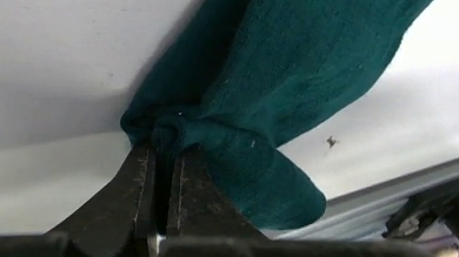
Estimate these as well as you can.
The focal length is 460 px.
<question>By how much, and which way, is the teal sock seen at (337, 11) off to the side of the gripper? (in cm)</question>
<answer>right 5.1</answer>
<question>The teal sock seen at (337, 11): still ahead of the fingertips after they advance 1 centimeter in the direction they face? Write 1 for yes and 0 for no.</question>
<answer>1</answer>
